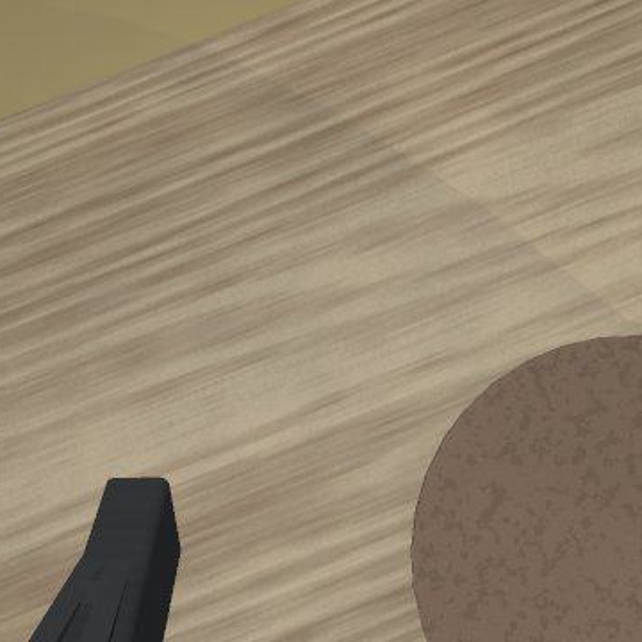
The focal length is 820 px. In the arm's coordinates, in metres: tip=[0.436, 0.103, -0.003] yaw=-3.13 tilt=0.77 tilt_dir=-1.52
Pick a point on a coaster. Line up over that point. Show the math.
Coaster: at (587, 489)
Where the gripper would land if it went straight down: (405, 503)
Error right in the image ≈ 0.034 m
Error up in the image ≈ 0.003 m
Image right, in the arm's axes = (cos(yaw), sin(yaw)) = (cos(-3.13), sin(-3.13)) = (-1.000, -0.012)
Image up, in the arm's axes = (-sin(yaw), cos(yaw)) = (0.012, -1.000)
Move = error right × image right + error up × image up = 0.034 × (-1.000, -0.012) + 0.003 × (0.012, -1.000) = (-0.034, -0.003) m
Goal = tip + move = (0.436, 0.103) + (-0.034, -0.003) = (0.402, 0.100) m
Distance to move = √((-0.034)² + (-0.003)²) = 0.034 m
Already lined up (within 0.02 m)? 0.034 ≥ 0.02, so no
